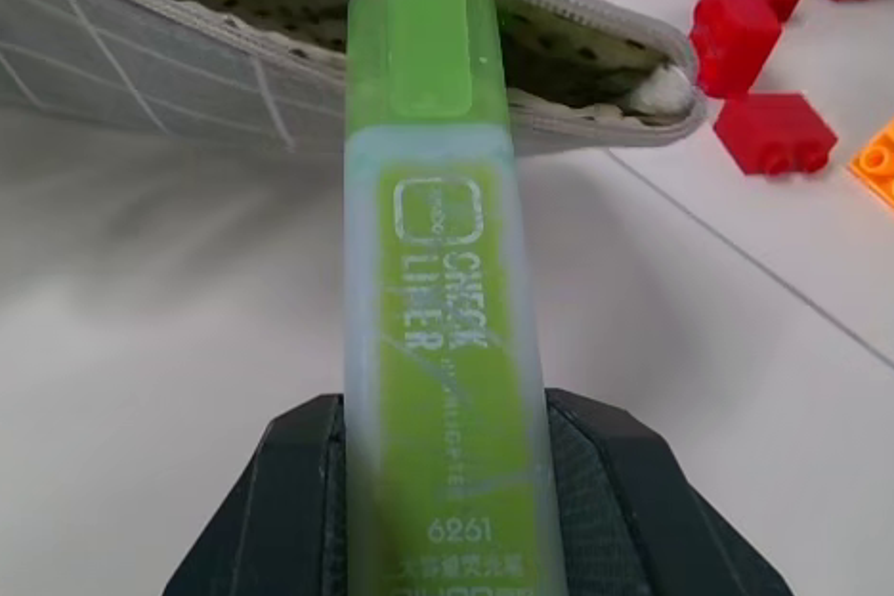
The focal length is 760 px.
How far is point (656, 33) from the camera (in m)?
0.12
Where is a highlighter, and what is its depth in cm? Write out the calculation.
Location: (446, 287)
Edges: (345, 344), (536, 335)
Size in pixels = √((536 − 345)² + (344 − 335)²) = 191 px
Actual size ≈ 2.3 cm
Depth = focal length × actual size / size in pixels = 760 × 2.3 / 191 = 9.2 cm
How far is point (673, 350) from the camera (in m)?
0.22
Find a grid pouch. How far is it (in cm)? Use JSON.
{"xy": [153, 18], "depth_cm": 13.1}
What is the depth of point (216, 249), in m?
0.22
